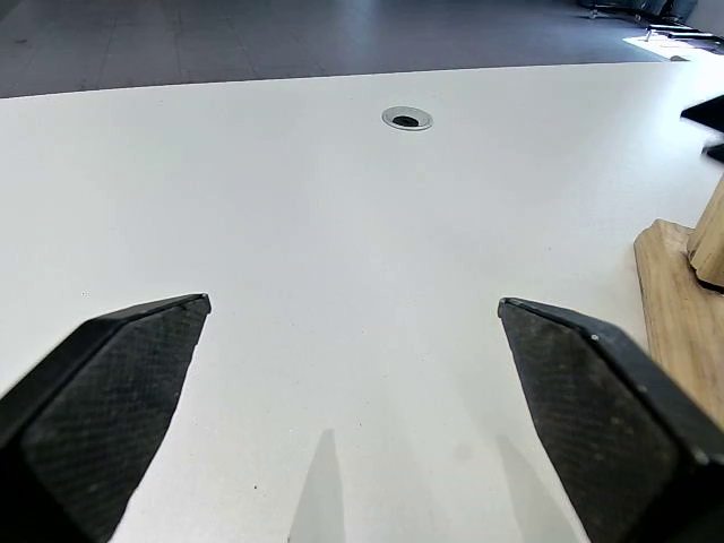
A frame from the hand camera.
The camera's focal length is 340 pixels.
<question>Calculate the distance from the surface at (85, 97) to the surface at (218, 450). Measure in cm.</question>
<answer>Around 43 cm</answer>
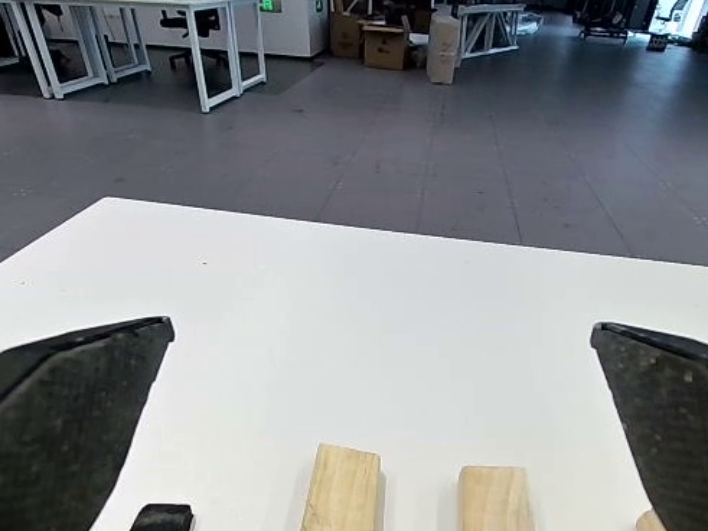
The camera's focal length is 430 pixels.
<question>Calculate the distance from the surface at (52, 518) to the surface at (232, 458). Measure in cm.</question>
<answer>Around 22 cm</answer>
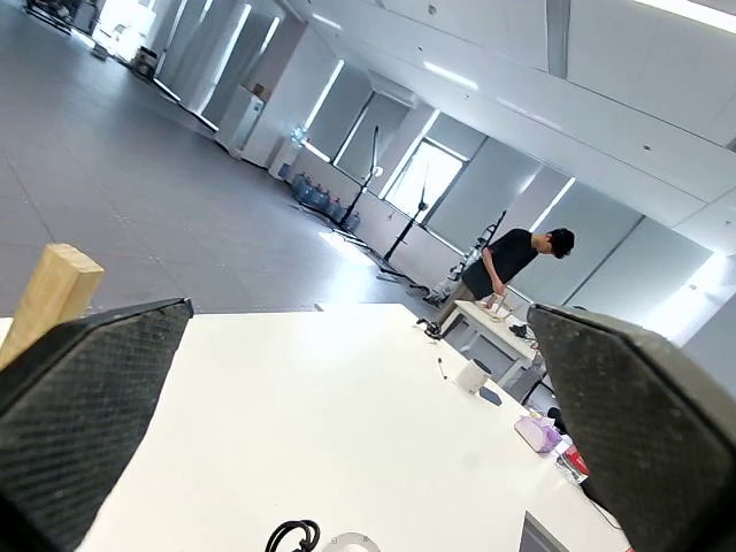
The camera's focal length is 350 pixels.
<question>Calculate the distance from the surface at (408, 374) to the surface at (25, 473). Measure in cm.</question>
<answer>Around 94 cm</answer>
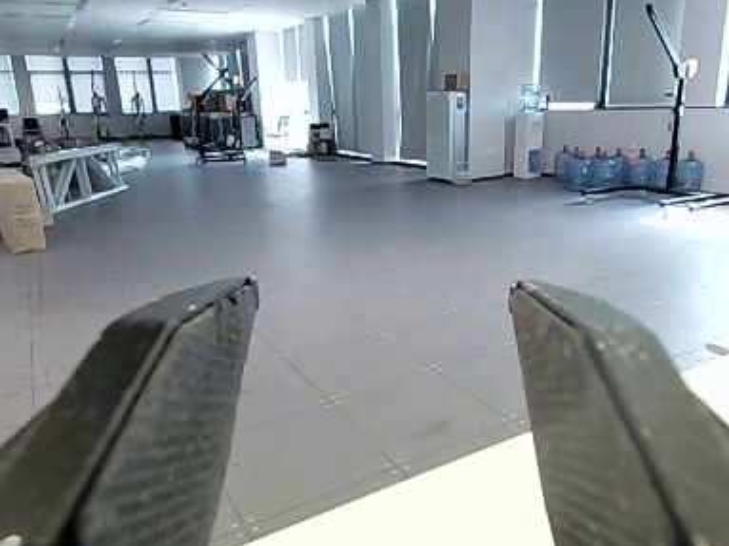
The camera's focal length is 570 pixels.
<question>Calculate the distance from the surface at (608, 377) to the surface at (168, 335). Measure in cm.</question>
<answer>Around 5 cm</answer>
